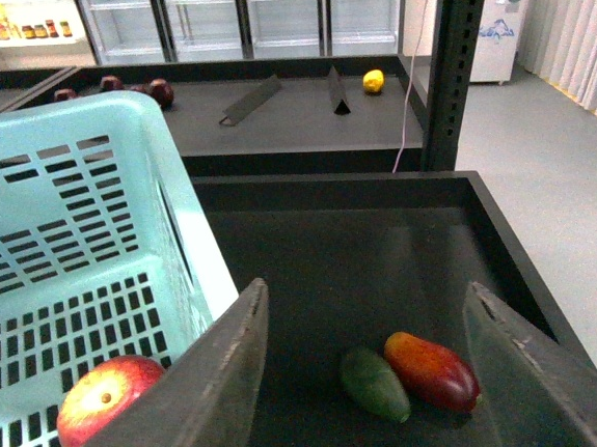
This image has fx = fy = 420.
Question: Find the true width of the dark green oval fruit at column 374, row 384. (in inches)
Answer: I'd estimate 2.2 in.

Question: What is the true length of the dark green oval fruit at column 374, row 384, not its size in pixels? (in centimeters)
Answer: Probably 10.0 cm.

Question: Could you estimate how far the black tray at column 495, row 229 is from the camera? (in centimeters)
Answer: Depth: 65.2 cm.

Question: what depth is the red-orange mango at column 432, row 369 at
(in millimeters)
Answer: Somewhere near 483 mm.

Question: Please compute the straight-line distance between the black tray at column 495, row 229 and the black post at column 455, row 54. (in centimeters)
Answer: About 29.3 cm.

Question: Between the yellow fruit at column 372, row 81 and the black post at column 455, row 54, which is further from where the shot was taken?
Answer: It's the yellow fruit.

